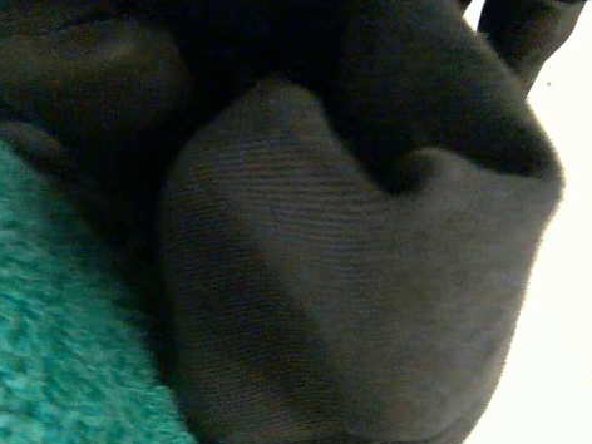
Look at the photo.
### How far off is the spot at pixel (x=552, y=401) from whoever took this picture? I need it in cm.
54.2 cm.

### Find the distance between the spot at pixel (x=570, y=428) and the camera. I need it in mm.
541 mm.

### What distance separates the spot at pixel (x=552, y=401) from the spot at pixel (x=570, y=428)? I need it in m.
0.035 m.

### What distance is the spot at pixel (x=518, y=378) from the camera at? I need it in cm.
54.5 cm.

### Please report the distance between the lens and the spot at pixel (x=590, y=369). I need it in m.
0.534 m.

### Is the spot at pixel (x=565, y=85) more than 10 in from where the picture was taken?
Yes.

